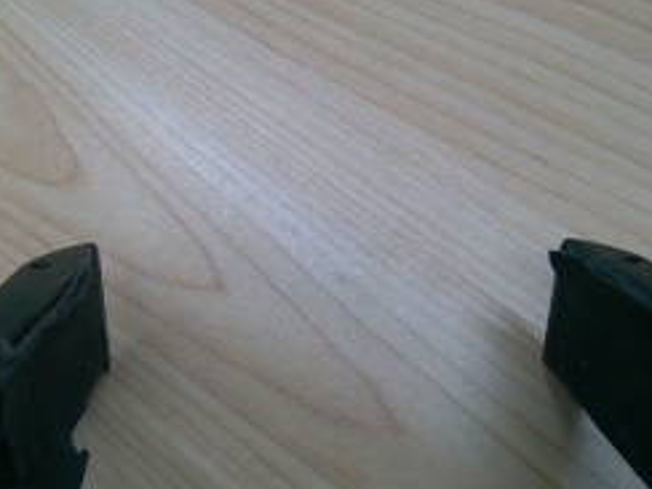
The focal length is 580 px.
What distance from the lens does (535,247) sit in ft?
0.411

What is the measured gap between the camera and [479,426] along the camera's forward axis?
0.109m

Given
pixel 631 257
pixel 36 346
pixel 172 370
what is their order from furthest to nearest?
pixel 172 370 > pixel 631 257 > pixel 36 346

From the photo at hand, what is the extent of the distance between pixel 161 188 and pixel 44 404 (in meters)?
0.066

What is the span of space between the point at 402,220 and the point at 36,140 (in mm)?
84

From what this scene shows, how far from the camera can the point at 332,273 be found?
0.119 m

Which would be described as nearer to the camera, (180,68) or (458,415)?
(458,415)

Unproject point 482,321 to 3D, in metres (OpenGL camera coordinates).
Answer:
(0.030, -0.015, -0.117)

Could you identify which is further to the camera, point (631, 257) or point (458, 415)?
point (458, 415)

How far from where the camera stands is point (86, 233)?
118mm

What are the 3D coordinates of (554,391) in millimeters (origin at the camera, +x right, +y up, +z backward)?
(42, -27, -113)

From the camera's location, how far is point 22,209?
4.68 inches

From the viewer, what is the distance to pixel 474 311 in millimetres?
118

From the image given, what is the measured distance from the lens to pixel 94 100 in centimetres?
13.2

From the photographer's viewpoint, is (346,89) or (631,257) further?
(346,89)

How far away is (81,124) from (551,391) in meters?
0.114

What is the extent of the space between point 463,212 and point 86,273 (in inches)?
3.12

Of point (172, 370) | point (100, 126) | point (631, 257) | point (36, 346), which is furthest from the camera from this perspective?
point (100, 126)

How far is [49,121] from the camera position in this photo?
0.423 ft

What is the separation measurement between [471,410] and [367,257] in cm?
3.5

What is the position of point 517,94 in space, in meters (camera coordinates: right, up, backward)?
(0.045, 0.036, -0.142)

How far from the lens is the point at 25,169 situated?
12.3 cm

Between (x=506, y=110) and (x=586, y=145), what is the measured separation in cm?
1.9
